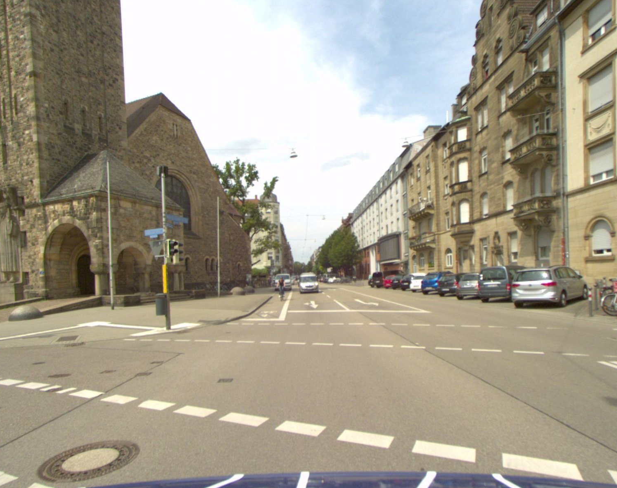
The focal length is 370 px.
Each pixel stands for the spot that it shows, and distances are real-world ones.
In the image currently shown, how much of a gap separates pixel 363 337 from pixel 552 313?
331 inches

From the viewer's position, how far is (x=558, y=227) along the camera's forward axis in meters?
22.3

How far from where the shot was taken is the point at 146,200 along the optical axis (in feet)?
83.3

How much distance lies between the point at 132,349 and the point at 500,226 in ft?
88.9

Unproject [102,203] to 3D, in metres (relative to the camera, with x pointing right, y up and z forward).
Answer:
(-11.99, 2.30, 22.14)

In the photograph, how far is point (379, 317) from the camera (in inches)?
574

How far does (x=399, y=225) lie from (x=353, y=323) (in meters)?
46.9

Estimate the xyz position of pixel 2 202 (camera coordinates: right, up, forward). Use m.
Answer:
(-20.85, 2.72, 25.78)

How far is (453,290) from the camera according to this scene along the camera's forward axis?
23.4 meters

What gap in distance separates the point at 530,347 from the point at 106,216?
878 inches

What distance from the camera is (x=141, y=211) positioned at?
972 inches

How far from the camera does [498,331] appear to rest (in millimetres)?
10294

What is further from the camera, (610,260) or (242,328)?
(610,260)

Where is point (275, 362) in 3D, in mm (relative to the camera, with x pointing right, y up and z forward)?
(-683, -2461, 7537)

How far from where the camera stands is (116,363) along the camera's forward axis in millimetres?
7929

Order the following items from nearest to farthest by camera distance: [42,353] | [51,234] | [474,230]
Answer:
[42,353] < [51,234] < [474,230]

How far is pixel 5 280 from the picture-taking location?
2508cm

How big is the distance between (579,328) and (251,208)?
62.6 meters

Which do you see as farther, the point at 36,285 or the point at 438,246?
the point at 438,246

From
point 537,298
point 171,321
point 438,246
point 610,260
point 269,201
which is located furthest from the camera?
point 269,201

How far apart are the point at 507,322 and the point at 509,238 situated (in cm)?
1735

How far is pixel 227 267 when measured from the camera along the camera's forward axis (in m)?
44.9

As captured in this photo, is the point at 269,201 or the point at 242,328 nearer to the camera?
the point at 242,328
